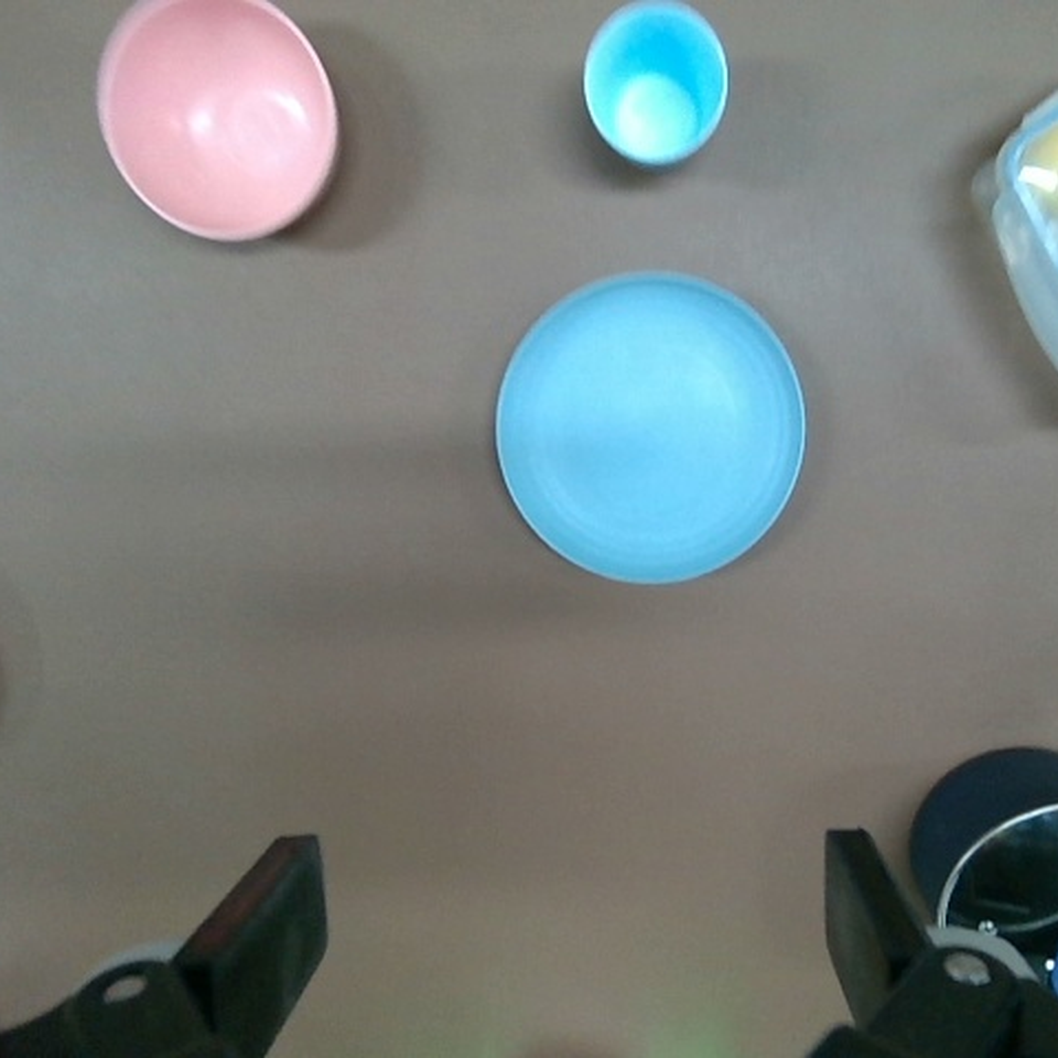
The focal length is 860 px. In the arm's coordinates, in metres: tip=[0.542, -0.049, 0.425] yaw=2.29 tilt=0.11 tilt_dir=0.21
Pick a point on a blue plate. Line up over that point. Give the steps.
Blue plate: pixel (651, 417)
Spot straight below the gripper: (643, 488)
Offset right in the picture ≈ 0.005 m
Offset up in the picture ≈ 0.047 m
Picture right, in the arm's axes = (cos(yaw), sin(yaw)) = (cos(2.29), sin(2.29)) = (-0.659, 0.752)
Picture up, in the arm's axes = (-sin(yaw), cos(yaw)) = (-0.752, -0.659)
Move = offset right · picture right + offset up · picture up = 0.005 · (-0.659, 0.752) + 0.047 · (-0.752, -0.659) = (-0.039, -0.027) m
Goal = tip + move = (0.542, -0.049) + (-0.039, -0.027) = (0.503, -0.076) m
Distance to move = √((-0.039)² + (-0.027)²) = 0.047 m
Lined up before moving (within 0.02 m)? 0.047 ≥ 0.02, so no
